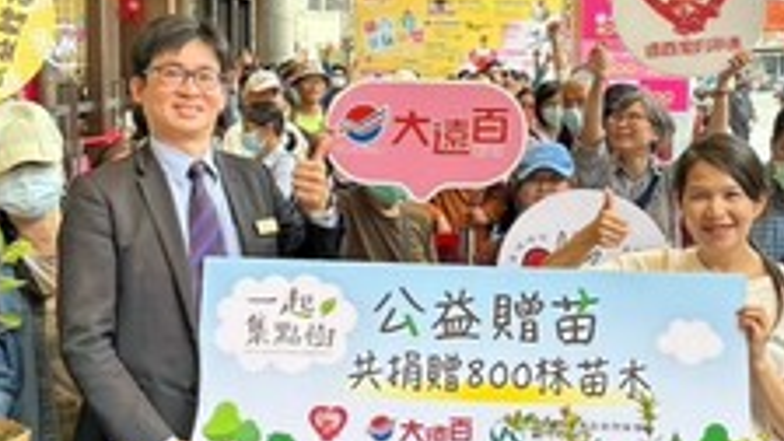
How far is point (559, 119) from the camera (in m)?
6.44
